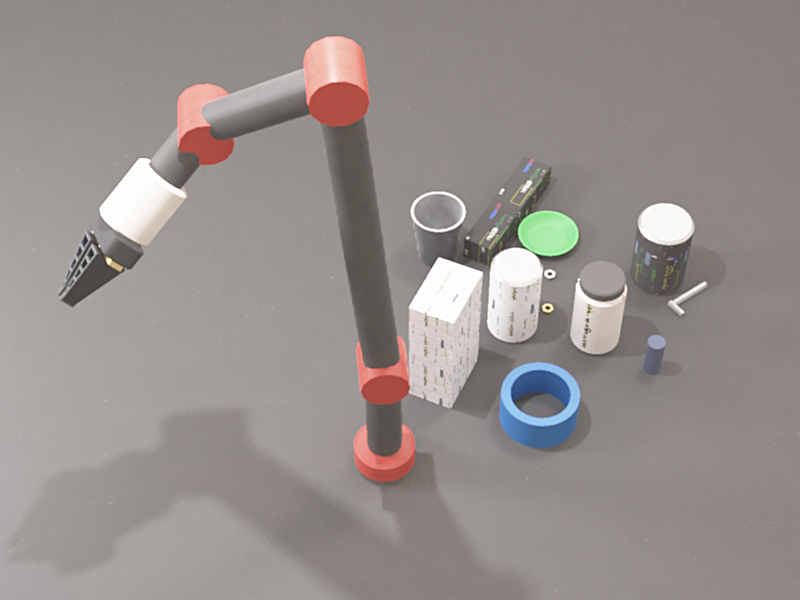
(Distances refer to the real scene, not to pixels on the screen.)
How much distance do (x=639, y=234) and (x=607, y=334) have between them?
14.6 centimetres

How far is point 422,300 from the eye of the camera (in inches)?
76.00

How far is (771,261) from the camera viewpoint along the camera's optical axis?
2202 millimetres

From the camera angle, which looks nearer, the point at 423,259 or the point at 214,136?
the point at 214,136

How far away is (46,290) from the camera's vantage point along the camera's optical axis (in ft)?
7.129

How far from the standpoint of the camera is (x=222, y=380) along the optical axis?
2.073 metres

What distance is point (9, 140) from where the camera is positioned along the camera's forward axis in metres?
2.360

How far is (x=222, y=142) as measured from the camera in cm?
164.5

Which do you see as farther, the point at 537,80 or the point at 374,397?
the point at 537,80

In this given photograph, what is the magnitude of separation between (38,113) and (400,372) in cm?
87.3

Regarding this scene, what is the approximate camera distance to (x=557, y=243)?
2219mm

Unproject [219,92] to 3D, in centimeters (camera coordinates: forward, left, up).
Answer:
(166.4, 18.9, 21.7)

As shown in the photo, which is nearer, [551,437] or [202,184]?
[551,437]

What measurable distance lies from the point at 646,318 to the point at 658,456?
0.223 meters

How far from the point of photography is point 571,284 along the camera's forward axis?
85.68 inches

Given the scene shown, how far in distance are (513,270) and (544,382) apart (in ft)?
0.491

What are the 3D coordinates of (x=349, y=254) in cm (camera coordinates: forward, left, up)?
(166.9, 5.3, 4.8)
